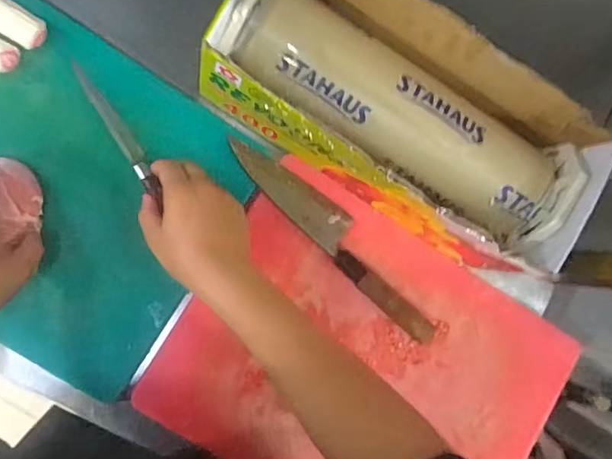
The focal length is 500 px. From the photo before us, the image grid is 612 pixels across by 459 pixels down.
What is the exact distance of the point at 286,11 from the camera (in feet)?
1.411

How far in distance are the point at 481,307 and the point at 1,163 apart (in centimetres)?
50.9

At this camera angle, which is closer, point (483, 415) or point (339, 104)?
point (339, 104)

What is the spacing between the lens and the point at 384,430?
38.4cm

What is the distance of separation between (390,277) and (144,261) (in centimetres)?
25.3

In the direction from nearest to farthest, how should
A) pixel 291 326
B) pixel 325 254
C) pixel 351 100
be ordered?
pixel 291 326
pixel 351 100
pixel 325 254

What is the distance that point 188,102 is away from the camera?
50.5cm

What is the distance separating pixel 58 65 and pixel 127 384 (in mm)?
323

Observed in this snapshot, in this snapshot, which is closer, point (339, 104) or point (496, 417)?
point (339, 104)

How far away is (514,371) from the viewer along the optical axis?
1.876 ft

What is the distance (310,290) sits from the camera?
521mm

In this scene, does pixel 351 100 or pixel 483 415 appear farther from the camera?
pixel 483 415

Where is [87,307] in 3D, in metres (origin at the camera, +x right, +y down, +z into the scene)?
(-0.214, 0.076, 0.481)

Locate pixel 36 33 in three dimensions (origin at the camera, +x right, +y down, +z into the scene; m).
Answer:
(-0.258, -0.187, 0.455)

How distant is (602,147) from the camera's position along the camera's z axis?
18.49 inches

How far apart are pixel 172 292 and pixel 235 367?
0.100 meters

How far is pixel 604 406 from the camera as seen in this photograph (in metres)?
0.731

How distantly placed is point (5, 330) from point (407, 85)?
44.0 centimetres

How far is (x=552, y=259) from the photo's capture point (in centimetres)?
45.2

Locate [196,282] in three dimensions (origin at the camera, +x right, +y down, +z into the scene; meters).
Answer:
(-0.093, 0.044, 0.419)

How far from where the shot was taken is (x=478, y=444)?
54.7 centimetres

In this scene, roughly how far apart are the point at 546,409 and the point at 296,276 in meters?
0.310

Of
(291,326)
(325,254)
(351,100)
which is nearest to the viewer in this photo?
(291,326)
